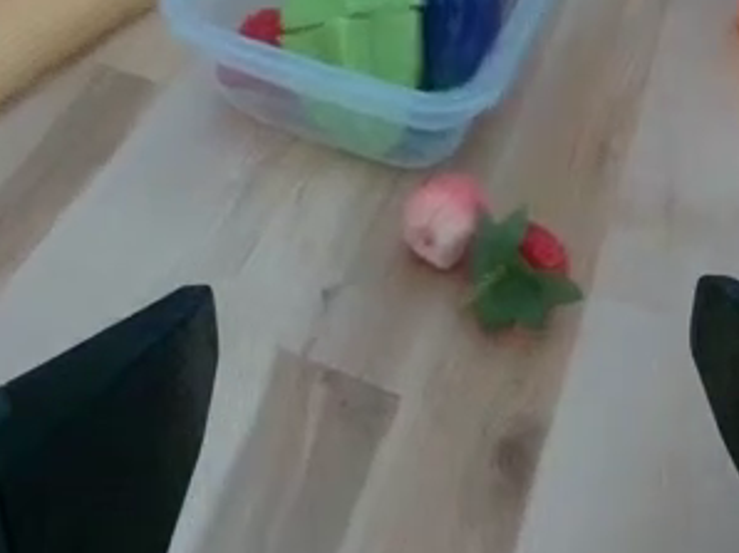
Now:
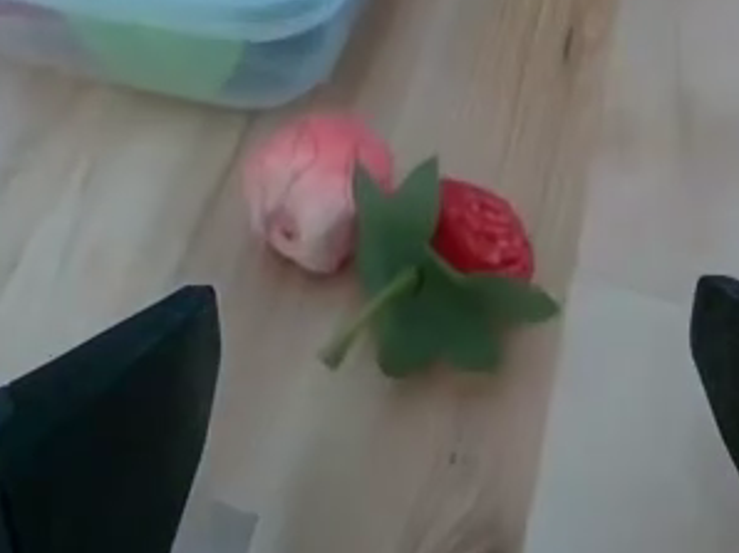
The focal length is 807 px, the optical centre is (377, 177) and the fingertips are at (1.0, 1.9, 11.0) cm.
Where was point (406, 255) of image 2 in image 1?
[502, 258]
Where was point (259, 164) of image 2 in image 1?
[412, 200]
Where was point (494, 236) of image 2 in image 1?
[552, 253]
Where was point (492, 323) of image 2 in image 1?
[546, 301]
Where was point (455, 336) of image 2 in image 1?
[524, 307]
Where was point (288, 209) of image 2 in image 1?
[431, 228]
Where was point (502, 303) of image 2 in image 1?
[553, 290]
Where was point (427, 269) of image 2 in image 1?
[513, 267]
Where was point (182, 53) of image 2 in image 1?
[368, 129]
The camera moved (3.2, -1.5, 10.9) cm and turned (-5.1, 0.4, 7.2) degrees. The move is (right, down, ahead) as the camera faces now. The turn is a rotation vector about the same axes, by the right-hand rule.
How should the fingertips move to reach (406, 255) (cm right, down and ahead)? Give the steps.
Match in image 1: (502, 258)
Lens distortion: small
With the camera's turn undone = (502, 258) rotated by (5.1, -0.4, -7.2) degrees = (500, 170)
Parallax in x = 500 − 406 = 94 px
Pixels from centre = 500 − 377 = 123 px
Depth = (focal length × move right − pixels from centre × move ahead) ÷ parallax = (807 × 3.2 − 123 × 10.9) ÷ 94 = (2582.4 − 1340.7) ÷ 94 = 1241.7 ÷ 94 = 13.2 cm
Right of the camera = (x − centre x) × depth ÷ focal length = (406 − 377) × 13.2 ÷ 807 = 0.5 cm
Down from the camera = (y − centre y) × depth ÷ focal length = (255 − 177) × 13.2 ÷ 807 = 1.3 cm
Offset = (right, down, depth) − fingertips = (0.5, 1.3, 13.2) − (1.0, 1.9, 11.0) = (-0.5, -0.6, 2.2) cm
Between the fingers? no
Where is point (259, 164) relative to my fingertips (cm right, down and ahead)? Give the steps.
Match in image 1: (412, 200)
Lens distortion: small
With the camera's turn undone = (412, 200) rotated by (5.1, -0.4, -7.2) degrees = (405, 124)
Parallax in x = 405 − 259 = 146 px
Pixels from centre = 405 − 377 = 28 px
Depth = (focal length × move right − pixels from centre × move ahead) ÷ parallax = (807 × 3.2 − 28 × 10.9) ÷ 146 = (2582.4 − 305.2) ÷ 146 = 2277.2 ÷ 146 = 15.6 cm
Right of the camera = (x − centre x) × depth ÷ focal length = (259 − 377) × 15.6 ÷ 807 = -2.3 cm
Down from the camera = (y − centre y) × depth ÷ focal length = (164 − 177) × 15.6 ÷ 807 = -0.3 cm
Offset = (right, down, depth) − fingertips = (-2.3, -0.3, 15.6) − (1.0, 1.9, 11.0) = (-3.3, -2.2, 4.6) cm
Between the fingers? no
